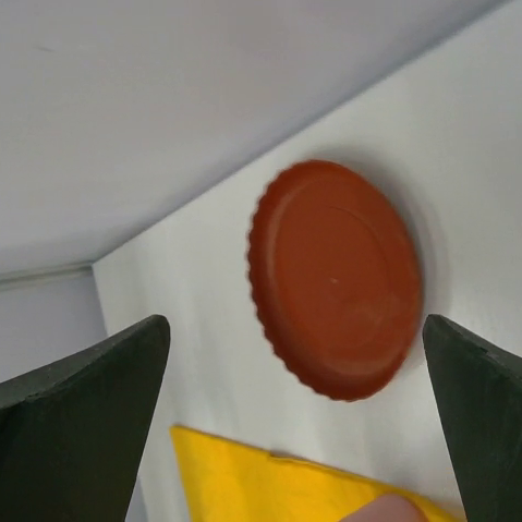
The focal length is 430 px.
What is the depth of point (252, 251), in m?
0.356
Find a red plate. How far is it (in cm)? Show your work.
Pixel: (336, 281)
Edges: (304, 162), (366, 396)
Apparent size = sqrt((366 - 304)**2 + (396 - 162)**2) = 242 px
True size ~ 16.2 cm
Distance = focal length * true size / apparent size = 430 * 16.2 / 242 = 28.8 cm
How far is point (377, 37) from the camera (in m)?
0.221
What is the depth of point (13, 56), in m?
0.170
